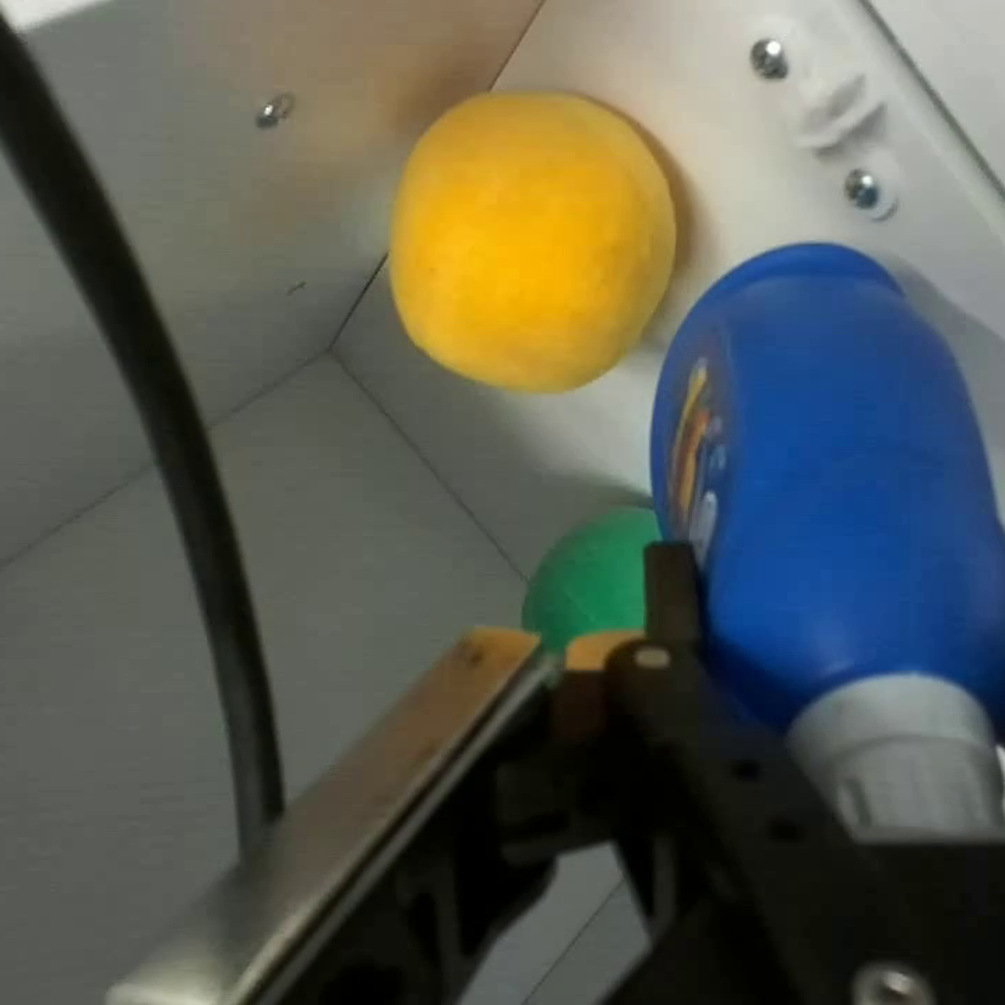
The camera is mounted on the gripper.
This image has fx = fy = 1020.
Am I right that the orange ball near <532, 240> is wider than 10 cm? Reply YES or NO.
NO

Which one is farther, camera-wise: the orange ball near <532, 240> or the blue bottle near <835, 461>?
the orange ball

